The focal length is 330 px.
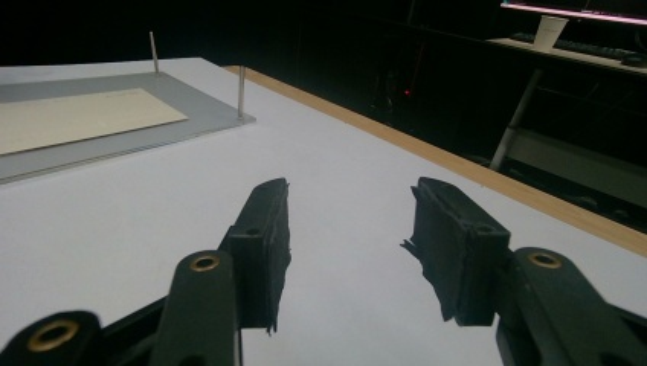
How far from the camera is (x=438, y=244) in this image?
0.285ft

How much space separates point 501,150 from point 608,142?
1.319 feet

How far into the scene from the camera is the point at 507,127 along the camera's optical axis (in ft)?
5.291

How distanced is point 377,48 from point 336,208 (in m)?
1.468

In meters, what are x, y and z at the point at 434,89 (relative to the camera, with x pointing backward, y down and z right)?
(-1.891, -0.535, 0.636)

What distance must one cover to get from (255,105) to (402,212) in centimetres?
28.5

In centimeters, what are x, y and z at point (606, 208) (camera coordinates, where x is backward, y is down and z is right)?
(-169.3, 13.1, 146.0)

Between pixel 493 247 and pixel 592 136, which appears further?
pixel 592 136

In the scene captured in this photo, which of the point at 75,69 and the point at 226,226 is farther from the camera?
the point at 75,69

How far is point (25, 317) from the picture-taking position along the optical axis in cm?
17.1

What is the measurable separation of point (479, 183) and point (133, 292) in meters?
0.380

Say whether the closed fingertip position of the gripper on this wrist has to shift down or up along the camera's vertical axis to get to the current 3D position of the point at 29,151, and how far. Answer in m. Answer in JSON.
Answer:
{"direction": "up", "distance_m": 0.035}

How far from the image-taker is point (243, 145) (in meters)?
0.370

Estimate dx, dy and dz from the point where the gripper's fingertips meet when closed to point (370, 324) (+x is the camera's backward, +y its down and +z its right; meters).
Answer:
(-0.087, 0.079, 0.020)

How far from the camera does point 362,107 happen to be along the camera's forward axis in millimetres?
1736

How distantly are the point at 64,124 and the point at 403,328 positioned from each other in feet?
1.274

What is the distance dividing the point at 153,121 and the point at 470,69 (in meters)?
1.633

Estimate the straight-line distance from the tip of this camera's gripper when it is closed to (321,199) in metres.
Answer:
0.192

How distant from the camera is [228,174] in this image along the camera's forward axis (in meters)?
0.315

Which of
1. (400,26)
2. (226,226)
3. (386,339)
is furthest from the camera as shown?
(400,26)

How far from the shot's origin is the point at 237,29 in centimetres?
123.0

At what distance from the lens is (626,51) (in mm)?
1247

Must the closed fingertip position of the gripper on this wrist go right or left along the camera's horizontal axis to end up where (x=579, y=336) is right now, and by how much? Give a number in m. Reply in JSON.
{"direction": "right", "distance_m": 0.028}

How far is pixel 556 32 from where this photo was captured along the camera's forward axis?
104.0 centimetres

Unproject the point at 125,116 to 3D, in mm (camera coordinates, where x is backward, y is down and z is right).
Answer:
(-390, -78, -233)

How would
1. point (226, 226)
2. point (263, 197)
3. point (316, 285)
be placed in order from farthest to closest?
point (226, 226)
point (316, 285)
point (263, 197)

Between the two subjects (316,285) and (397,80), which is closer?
(316,285)
